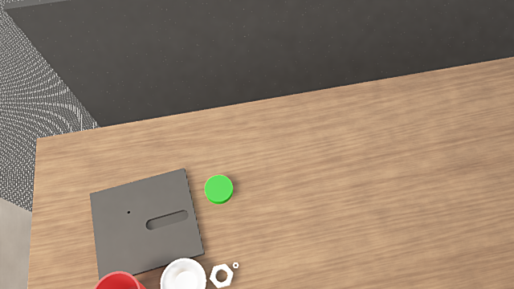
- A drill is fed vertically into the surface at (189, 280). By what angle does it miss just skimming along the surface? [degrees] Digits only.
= 90
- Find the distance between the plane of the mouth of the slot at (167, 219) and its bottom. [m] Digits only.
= 0.010
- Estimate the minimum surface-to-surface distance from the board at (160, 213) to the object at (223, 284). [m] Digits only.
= 0.034
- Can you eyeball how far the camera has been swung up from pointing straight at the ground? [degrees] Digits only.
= 25
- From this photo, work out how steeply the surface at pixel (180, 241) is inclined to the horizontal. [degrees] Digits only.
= 0
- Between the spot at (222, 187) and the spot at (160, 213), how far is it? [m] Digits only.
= 0.138
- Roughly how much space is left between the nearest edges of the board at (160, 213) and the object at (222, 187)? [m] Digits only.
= 0.031
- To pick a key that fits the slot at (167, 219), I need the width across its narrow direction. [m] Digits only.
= 0.022
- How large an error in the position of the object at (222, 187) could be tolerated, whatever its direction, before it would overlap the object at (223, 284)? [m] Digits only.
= 0.126
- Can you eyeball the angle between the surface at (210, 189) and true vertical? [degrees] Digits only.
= 90
